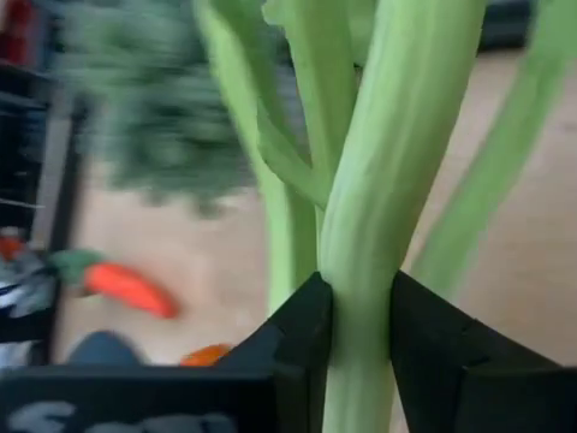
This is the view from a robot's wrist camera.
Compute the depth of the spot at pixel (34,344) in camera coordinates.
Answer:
approximately 23.8 inches
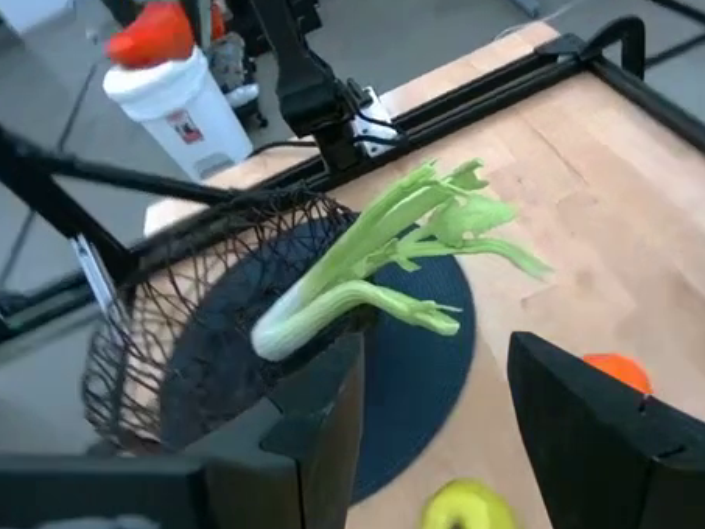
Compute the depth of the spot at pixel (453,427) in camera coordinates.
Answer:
approximately 17.3 inches
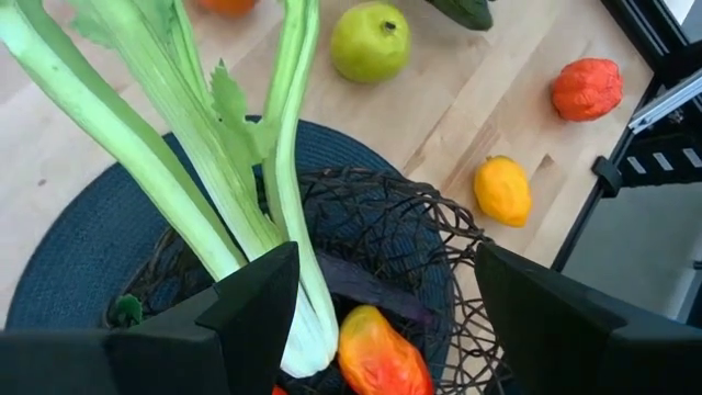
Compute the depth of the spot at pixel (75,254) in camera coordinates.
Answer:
approximately 10.6 inches
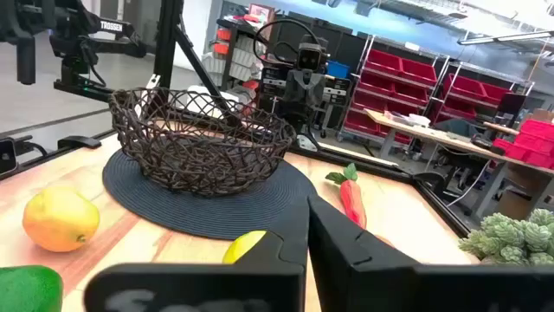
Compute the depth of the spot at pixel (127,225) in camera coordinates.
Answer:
approximately 13.3 inches
